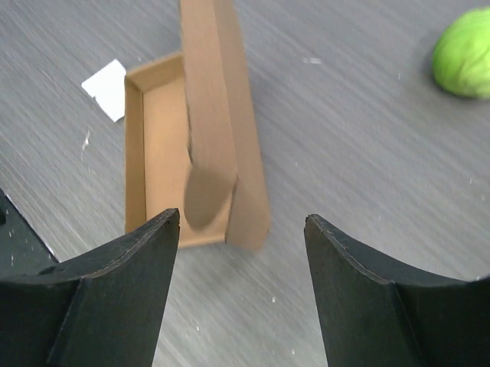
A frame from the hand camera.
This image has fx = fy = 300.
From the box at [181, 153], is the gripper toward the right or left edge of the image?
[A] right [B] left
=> A
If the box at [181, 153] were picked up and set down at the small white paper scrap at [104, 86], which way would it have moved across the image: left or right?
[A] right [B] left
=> B
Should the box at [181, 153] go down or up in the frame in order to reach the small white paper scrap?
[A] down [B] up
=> B
